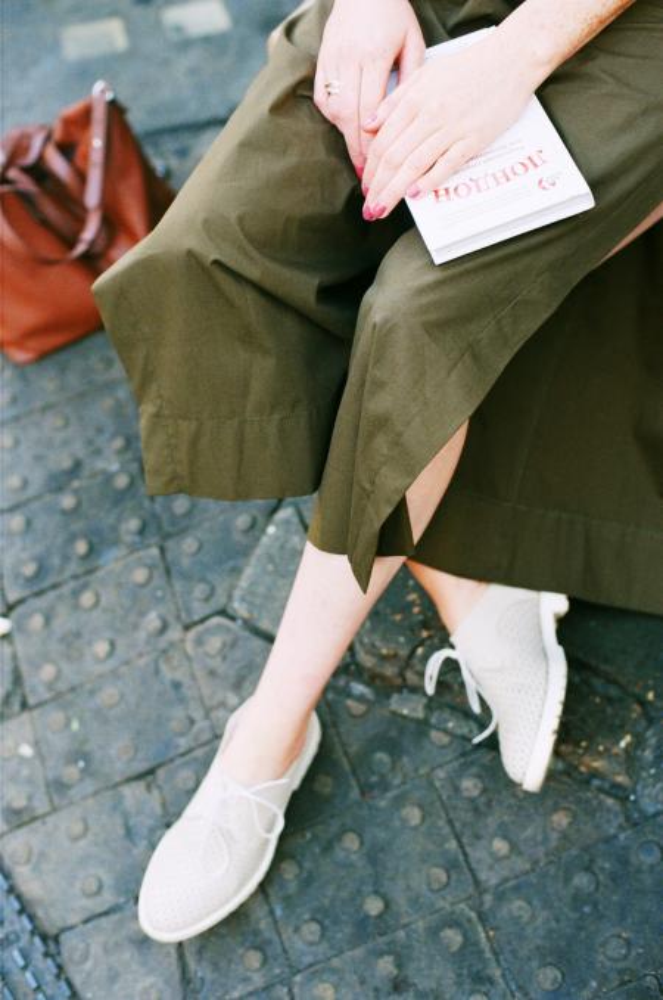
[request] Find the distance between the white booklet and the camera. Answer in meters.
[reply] 1.10 meters.
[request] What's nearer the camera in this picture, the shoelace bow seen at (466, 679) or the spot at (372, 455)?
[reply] The spot at (372, 455).
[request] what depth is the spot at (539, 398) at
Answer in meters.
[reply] 1.30 meters.
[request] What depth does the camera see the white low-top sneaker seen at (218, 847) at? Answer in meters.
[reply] 1.33 meters.
